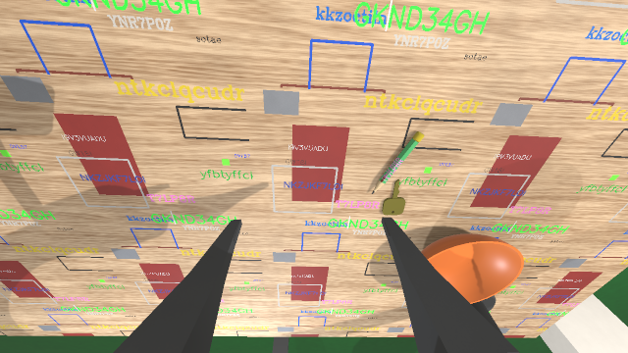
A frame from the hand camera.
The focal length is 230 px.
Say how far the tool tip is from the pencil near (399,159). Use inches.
5
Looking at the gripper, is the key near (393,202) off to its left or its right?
right
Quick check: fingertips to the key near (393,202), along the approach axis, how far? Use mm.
92
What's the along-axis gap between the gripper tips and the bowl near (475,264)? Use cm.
8
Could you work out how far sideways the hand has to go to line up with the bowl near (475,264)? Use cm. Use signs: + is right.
25
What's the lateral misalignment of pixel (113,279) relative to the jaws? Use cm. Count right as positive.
-31
